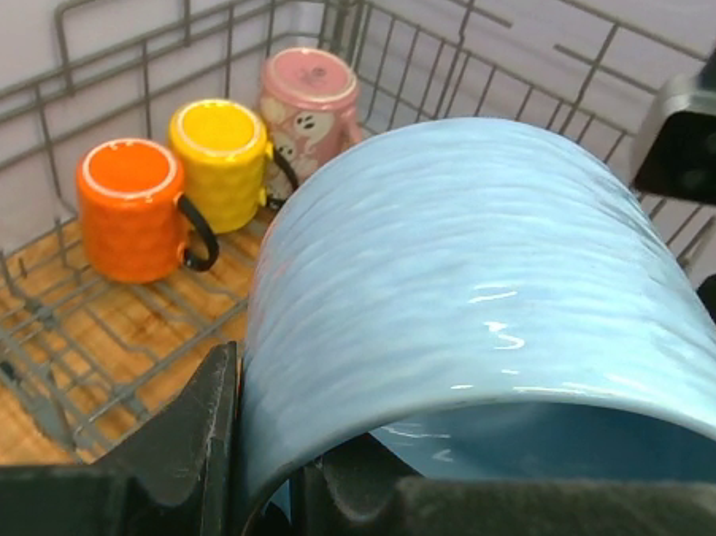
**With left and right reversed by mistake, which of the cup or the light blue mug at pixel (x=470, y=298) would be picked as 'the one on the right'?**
The cup.

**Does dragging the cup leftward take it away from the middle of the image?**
Yes.

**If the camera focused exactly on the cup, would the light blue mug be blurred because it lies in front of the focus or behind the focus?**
In front of the focus.

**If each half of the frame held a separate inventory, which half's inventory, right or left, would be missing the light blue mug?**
Left.

